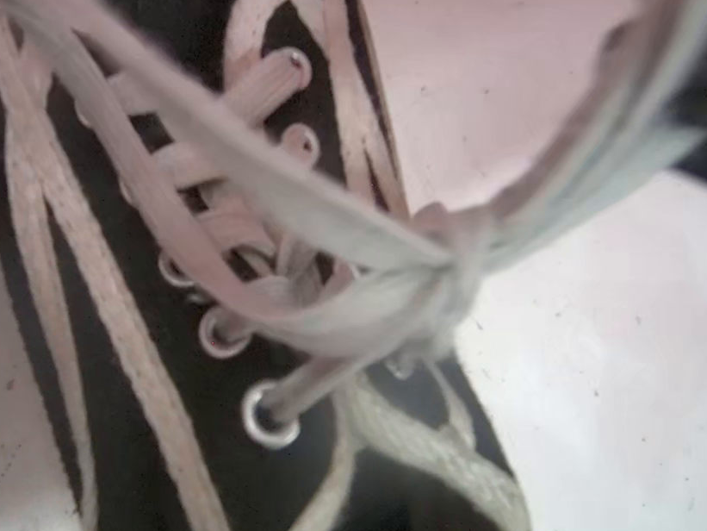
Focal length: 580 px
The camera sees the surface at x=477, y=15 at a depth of 20 centimeters.
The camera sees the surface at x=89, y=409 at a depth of 8 centimeters.
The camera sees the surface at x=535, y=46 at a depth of 22 centimeters.
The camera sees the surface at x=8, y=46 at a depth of 8 centimeters.
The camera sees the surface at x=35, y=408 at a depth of 12 centimeters.
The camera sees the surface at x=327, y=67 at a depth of 12 centimeters.
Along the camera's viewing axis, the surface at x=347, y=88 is 12 centimeters out.
